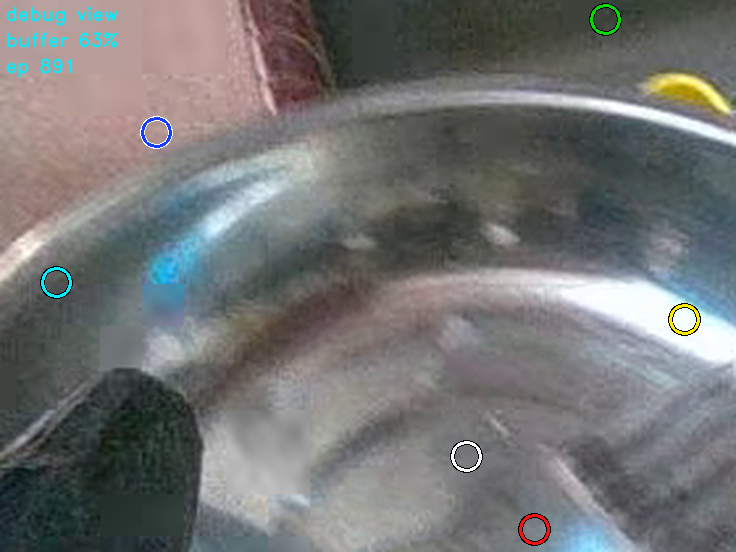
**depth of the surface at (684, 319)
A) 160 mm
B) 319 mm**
A

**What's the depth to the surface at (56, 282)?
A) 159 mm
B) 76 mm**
A

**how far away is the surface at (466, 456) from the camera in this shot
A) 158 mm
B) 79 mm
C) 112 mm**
A

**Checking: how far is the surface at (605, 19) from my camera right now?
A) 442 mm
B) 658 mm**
A

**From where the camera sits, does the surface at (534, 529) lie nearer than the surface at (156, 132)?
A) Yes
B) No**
A

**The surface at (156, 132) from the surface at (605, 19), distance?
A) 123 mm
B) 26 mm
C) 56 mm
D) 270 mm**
D

